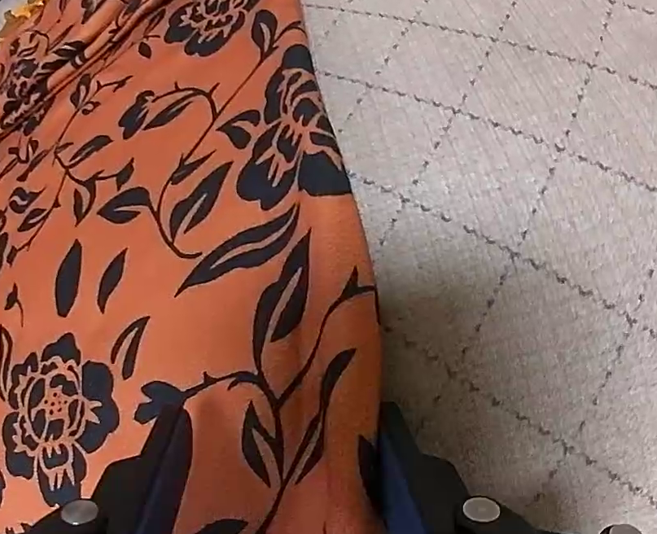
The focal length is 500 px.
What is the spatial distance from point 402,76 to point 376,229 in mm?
57

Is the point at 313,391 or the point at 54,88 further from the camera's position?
the point at 54,88

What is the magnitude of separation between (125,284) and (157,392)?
47 millimetres

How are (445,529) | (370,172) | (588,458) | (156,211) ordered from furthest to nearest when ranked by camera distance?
(156,211)
(370,172)
(588,458)
(445,529)

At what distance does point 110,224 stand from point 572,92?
17.6cm

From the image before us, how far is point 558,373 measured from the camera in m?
0.10

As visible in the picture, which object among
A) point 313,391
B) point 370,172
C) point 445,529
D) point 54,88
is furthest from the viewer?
point 54,88

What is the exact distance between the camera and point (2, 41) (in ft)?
1.13

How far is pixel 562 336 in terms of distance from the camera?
10.8 cm

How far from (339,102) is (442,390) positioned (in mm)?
103

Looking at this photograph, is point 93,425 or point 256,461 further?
point 93,425

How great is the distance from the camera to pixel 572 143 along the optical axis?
12.2 centimetres

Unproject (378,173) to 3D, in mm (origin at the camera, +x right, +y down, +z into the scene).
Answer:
(15, -28, 147)

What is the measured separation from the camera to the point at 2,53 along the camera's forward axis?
0.34 meters

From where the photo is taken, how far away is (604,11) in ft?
0.43

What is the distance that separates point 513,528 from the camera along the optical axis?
67 millimetres

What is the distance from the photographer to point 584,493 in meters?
0.09

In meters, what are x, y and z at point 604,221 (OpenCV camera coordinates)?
(0.070, -0.012, 0.111)

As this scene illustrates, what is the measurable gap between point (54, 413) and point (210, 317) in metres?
0.09

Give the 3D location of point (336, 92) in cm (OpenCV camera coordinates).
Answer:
(0.4, -6.2, 16.9)

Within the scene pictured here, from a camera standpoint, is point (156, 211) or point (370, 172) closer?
point (370, 172)

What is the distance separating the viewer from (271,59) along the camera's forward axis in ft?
0.58

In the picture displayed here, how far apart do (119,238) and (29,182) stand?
109 millimetres
